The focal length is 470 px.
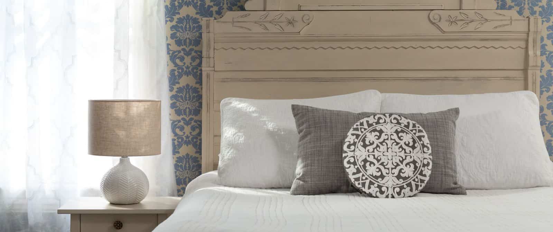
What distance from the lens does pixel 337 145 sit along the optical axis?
5.67 feet

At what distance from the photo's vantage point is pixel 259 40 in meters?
2.42

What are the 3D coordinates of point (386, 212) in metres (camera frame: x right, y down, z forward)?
(0.32, 0.28, 1.37)

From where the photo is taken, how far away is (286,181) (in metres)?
1.86

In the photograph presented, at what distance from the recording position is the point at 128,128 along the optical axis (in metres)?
1.98

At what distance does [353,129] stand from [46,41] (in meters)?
1.74

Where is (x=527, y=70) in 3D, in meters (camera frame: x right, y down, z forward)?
(1.26, -0.23, 2.37)

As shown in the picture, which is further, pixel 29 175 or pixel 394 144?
pixel 29 175

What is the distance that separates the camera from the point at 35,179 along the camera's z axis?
2.47m

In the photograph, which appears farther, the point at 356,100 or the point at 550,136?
the point at 550,136

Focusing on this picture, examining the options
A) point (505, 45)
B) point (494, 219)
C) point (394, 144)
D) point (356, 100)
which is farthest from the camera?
point (505, 45)

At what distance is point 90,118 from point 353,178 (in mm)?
1140

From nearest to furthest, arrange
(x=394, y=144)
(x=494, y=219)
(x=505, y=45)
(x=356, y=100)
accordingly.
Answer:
(x=494, y=219), (x=394, y=144), (x=356, y=100), (x=505, y=45)

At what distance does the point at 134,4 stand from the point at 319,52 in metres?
1.01

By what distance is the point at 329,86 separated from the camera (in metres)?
2.41

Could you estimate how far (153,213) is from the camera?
6.55ft

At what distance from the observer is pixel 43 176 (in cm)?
248

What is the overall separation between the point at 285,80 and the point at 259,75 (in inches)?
5.3

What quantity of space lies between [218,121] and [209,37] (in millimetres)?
431

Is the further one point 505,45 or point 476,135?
point 505,45

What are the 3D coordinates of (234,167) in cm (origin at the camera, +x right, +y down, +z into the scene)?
(-17, 21, 189)

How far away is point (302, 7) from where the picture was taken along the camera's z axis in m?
2.43

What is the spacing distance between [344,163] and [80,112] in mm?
1555
